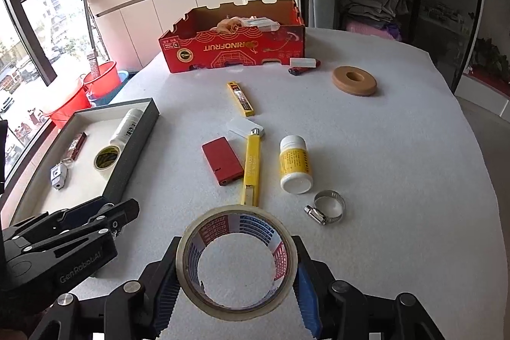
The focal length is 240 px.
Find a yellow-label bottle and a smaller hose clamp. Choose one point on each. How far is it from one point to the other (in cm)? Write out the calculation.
Yellow-label bottle: pixel (295, 164), depth ≈ 23.8 cm
Smaller hose clamp: pixel (326, 206), depth ≈ 24.4 cm
Difference across the image ≈ 5.8 cm
Depth difference = 24.4 − 23.8 = 0.6 cm
Straight-line distance = √(difference across the image² + depth difference²) = √(5.8² + 0.6²) = 5.8 cm
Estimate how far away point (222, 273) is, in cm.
22.0
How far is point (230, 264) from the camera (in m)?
0.22
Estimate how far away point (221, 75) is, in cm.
42.9
